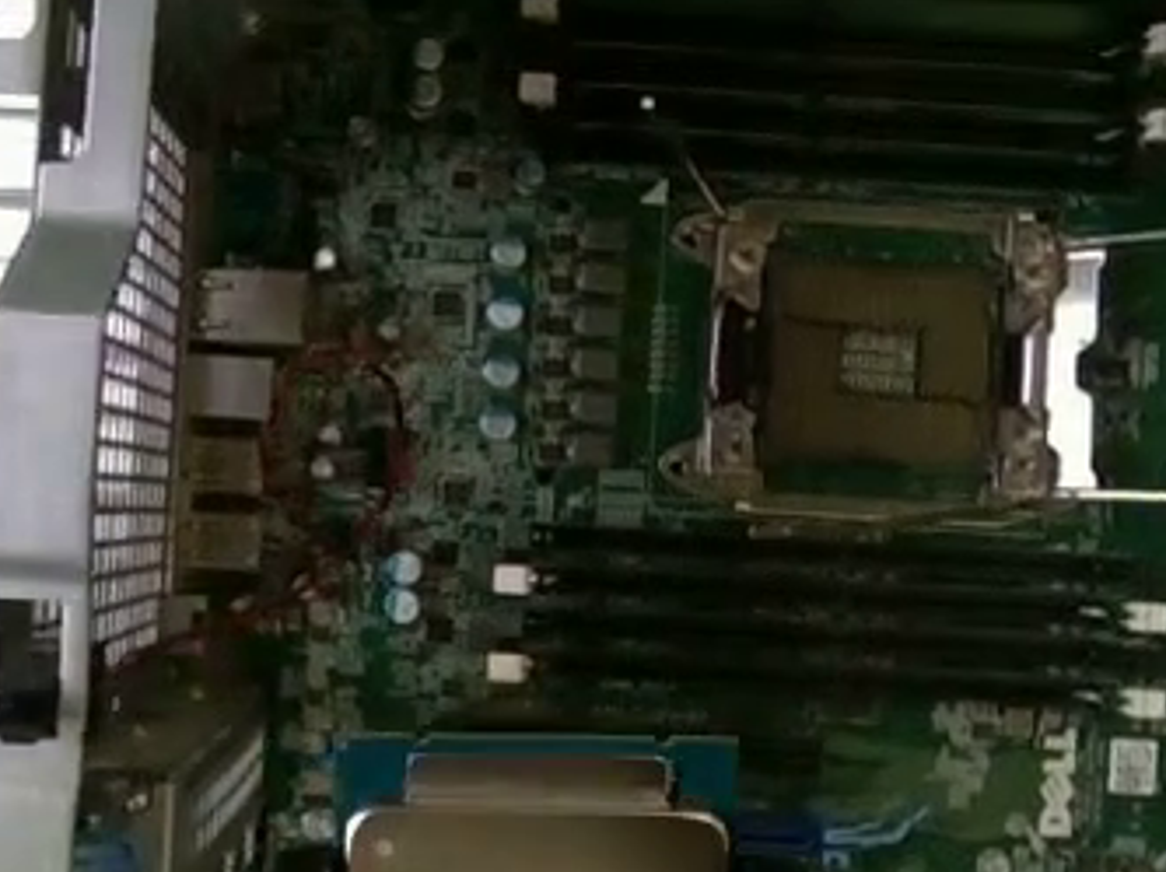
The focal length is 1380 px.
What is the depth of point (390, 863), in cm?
13.6
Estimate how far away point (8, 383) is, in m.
0.191
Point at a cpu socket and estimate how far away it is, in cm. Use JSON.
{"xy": [877, 330], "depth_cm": 34.0}
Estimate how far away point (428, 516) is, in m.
0.345
